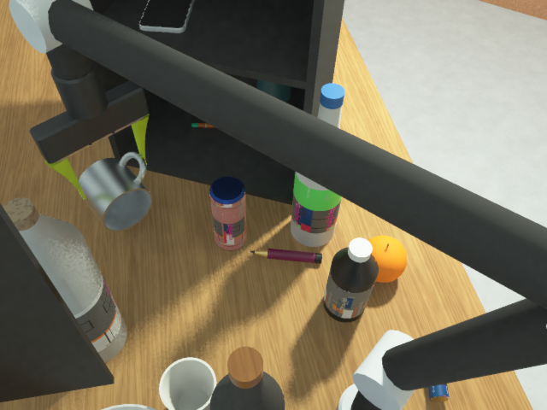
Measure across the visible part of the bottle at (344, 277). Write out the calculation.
Actual size ≈ 6.1 cm
Edges: (329, 272), (372, 287)
Apparent size = sqrt((372 - 329)^2 + (287 - 272)^2) = 46 px
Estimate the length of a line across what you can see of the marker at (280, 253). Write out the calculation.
Actual size ≈ 11.5 cm
Edges: (250, 251), (321, 258)
Apparent size = sqrt((321 - 250)^2 + (258 - 251)^2) = 71 px
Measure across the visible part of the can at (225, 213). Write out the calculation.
Actual size ≈ 5.0 cm
Edges: (212, 214), (245, 212)
Apparent size = sqrt((245 - 212)^2 + (214 - 212)^2) = 33 px
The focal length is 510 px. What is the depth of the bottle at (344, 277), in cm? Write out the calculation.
Depth = focal length * actual size / apparent size = 510 * 6.1 / 46 = 67.6 cm
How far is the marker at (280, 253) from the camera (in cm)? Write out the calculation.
Depth = focal length * actual size / apparent size = 510 * 11.5 / 71 = 82.6 cm
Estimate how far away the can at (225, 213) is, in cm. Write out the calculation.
Depth = focal length * actual size / apparent size = 510 * 5.0 / 33 = 77.3 cm
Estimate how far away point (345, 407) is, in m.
0.662
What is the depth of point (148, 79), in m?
0.453
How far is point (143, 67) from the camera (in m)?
0.453
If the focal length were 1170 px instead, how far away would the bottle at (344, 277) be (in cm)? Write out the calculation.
Depth = focal length * actual size / apparent size = 1170 * 6.1 / 46 = 155.2 cm
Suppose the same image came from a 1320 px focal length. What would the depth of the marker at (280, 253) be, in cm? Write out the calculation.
Depth = focal length * actual size / apparent size = 1320 * 11.5 / 71 = 213.8 cm
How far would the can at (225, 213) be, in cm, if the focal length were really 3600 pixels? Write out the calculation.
Depth = focal length * actual size / apparent size = 3600 * 5.0 / 33 = 545.5 cm
